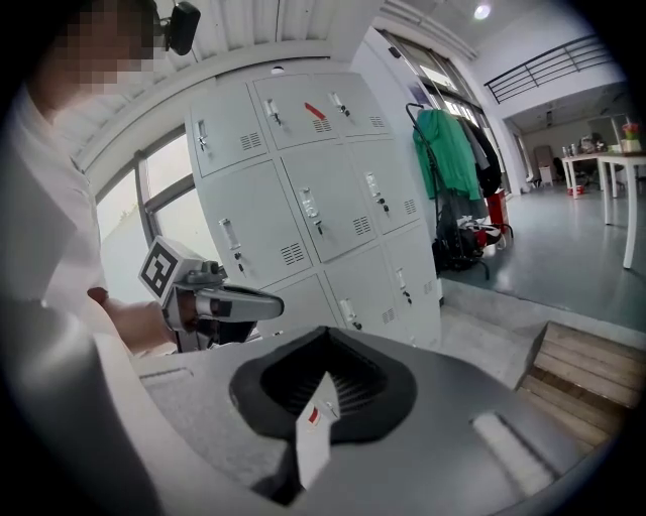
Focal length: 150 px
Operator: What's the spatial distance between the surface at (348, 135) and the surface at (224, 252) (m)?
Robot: 0.680 meters.
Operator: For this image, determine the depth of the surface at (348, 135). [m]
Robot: 0.559 meters.
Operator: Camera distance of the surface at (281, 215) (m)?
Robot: 0.513 meters.
